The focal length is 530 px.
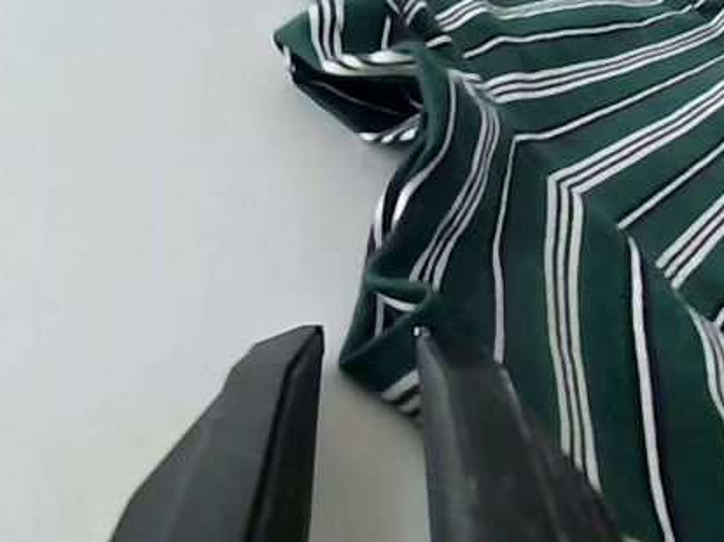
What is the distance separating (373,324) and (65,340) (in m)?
0.056

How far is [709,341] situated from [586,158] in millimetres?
69

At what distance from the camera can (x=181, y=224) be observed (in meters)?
0.114

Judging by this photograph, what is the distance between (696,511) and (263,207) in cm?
12.0

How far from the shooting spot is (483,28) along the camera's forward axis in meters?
0.214

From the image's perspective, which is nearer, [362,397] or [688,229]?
[362,397]

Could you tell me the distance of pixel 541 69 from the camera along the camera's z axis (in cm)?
20.6

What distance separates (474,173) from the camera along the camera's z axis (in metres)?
0.133

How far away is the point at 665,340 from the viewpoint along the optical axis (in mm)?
136

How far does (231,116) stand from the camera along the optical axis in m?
0.138

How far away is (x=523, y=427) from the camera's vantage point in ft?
0.217

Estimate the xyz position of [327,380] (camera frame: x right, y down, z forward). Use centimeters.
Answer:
(-0.7, 2.2, 10.4)

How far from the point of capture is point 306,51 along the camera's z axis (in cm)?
15.0

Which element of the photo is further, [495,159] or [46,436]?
[495,159]

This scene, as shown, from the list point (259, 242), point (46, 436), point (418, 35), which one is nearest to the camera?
point (46, 436)

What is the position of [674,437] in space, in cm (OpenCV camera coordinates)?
(7.2, 3.8, 12.2)

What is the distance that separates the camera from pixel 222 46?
0.152 metres

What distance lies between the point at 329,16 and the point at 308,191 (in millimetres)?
58

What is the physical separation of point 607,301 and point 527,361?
35 millimetres

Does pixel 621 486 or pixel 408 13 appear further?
pixel 408 13

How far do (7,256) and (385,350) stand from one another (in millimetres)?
72

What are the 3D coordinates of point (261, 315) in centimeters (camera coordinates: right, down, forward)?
(-2.1, 0.9, 10.9)

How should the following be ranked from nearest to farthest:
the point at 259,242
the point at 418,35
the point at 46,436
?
the point at 46,436 < the point at 259,242 < the point at 418,35
